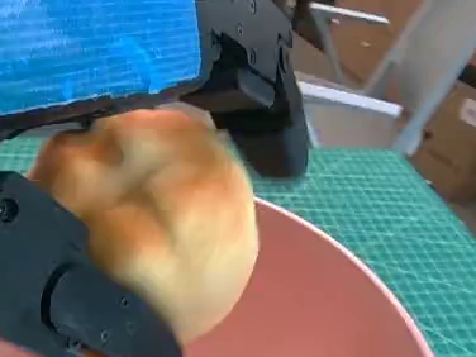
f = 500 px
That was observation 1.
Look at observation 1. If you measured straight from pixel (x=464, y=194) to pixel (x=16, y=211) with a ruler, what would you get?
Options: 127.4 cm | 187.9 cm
187.9 cm
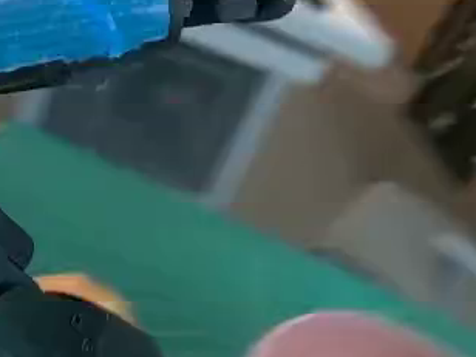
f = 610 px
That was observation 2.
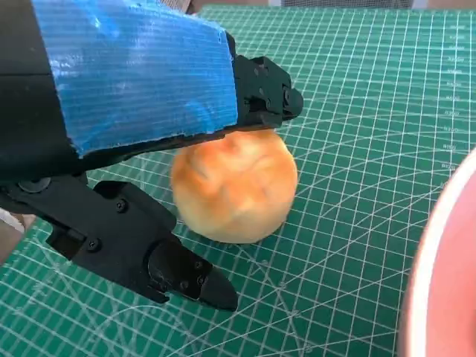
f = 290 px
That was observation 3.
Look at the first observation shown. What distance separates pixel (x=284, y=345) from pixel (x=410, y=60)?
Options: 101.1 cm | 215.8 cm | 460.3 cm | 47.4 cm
101.1 cm
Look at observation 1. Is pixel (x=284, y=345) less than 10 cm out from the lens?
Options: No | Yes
No
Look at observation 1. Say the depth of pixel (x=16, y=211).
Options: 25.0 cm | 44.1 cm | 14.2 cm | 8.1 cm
8.1 cm
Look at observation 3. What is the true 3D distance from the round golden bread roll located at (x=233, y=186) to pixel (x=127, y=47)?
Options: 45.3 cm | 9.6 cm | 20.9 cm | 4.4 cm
9.6 cm
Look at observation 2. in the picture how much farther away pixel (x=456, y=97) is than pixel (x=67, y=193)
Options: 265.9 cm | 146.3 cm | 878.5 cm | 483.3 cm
265.9 cm
